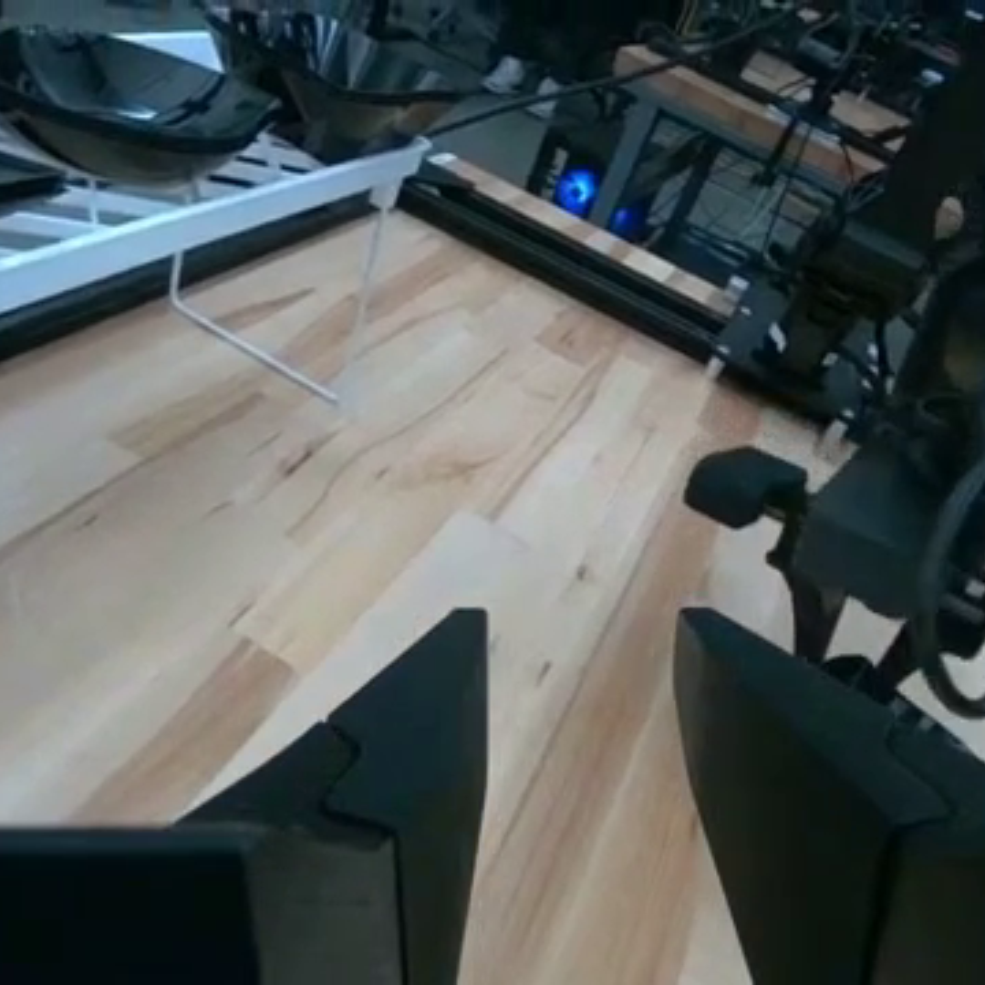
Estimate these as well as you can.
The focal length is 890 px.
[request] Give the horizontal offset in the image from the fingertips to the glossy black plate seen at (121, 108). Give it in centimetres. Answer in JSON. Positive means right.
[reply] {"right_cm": -14.4}
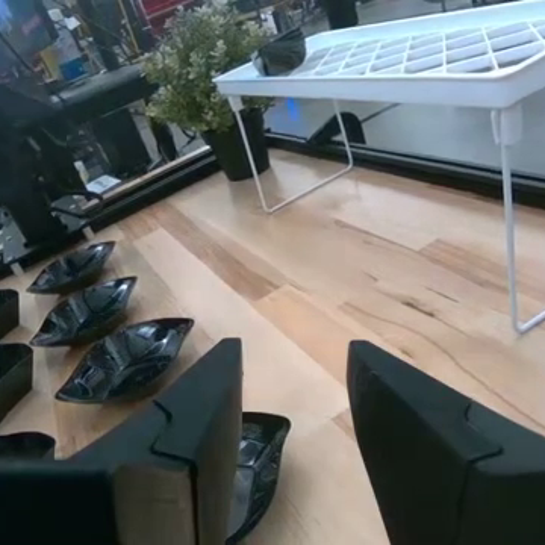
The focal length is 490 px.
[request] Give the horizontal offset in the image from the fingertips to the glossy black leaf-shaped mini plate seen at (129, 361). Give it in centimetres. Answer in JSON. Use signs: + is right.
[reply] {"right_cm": -9.9}
